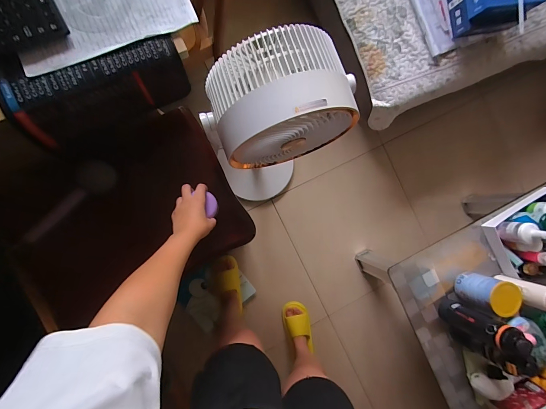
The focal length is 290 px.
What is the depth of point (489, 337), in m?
0.786
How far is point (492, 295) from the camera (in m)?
0.863
